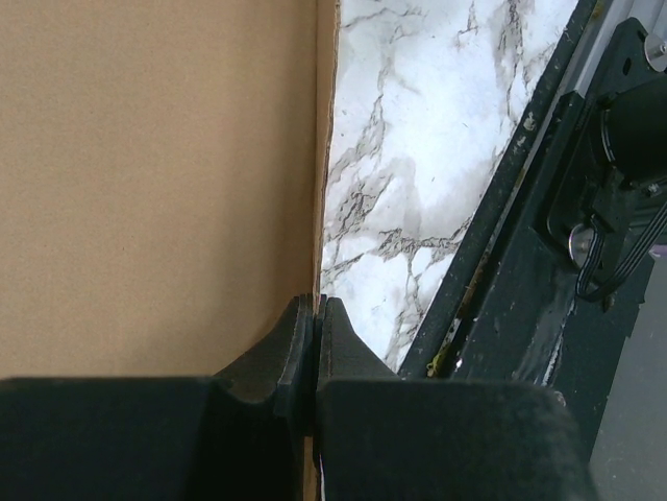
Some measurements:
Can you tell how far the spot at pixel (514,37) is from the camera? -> 0.254 metres.
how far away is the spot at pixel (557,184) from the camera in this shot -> 0.255 metres.
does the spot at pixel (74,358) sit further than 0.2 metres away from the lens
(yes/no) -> No.
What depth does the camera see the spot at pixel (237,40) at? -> 0.173 metres.
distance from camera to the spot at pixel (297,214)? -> 0.180 metres.
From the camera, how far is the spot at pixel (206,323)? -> 0.160 metres.
